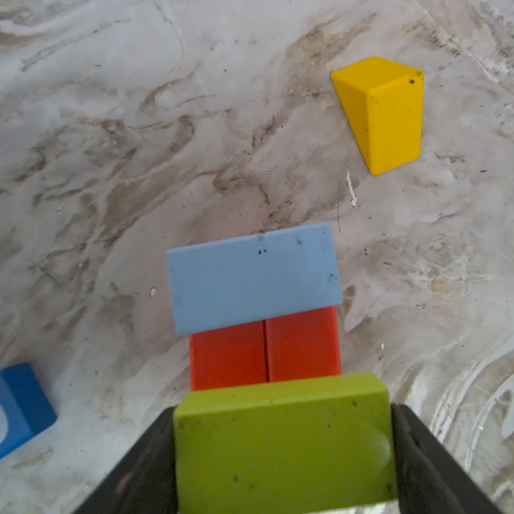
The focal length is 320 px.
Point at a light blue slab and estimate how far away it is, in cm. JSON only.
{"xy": [263, 276], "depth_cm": 11.3}
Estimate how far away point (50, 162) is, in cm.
15.7
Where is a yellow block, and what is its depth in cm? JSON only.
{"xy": [378, 87], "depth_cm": 14.2}
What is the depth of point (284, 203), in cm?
16.3
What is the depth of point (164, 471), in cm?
7.9
